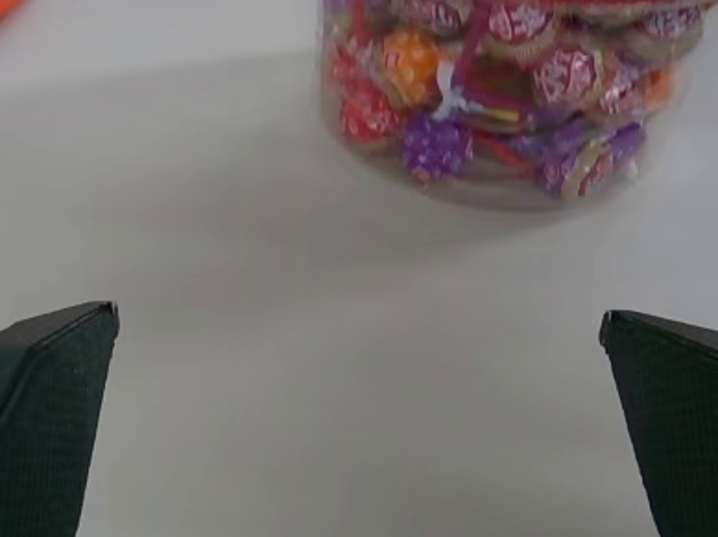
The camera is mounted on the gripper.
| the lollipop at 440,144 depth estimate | 24cm |
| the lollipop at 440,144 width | 2cm |
